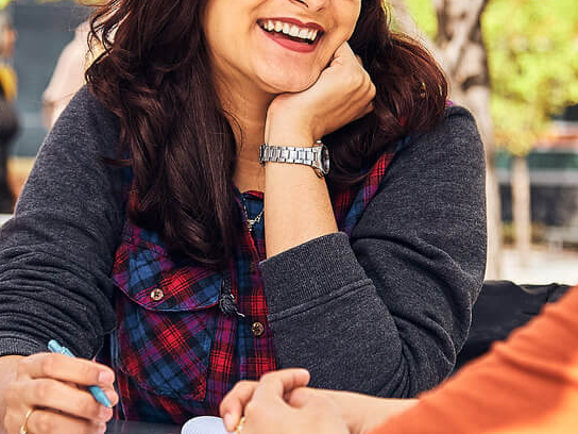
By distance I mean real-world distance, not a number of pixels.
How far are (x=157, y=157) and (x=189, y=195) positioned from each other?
88 millimetres

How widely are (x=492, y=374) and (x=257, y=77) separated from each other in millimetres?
1205

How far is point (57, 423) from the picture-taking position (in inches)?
65.7

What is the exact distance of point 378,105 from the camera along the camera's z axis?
242cm

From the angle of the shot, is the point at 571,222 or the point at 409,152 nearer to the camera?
the point at 409,152

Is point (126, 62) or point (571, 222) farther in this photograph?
point (571, 222)

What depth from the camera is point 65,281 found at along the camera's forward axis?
2182mm

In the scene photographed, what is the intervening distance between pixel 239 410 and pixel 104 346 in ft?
2.30

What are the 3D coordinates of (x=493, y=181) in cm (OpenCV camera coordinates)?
(100, -17, 741)

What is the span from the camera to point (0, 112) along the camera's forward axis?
802 cm

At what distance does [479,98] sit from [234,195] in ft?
14.0

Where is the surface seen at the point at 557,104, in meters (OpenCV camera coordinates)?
(4.28, -1.79, 24.19)

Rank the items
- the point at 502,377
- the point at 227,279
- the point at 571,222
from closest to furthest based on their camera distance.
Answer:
the point at 502,377 → the point at 227,279 → the point at 571,222

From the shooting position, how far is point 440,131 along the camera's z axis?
2.38m

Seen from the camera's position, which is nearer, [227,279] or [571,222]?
[227,279]

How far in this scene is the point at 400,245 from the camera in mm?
2236

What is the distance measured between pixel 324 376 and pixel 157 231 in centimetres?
37

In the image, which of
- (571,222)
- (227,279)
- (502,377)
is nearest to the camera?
(502,377)

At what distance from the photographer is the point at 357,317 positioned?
2.09 metres

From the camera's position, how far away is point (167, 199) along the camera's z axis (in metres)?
2.28

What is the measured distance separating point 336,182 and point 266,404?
2.62 ft

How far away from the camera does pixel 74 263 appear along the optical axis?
7.24 feet

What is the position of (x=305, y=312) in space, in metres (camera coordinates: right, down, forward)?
(0.02, 0.13, 2.09)
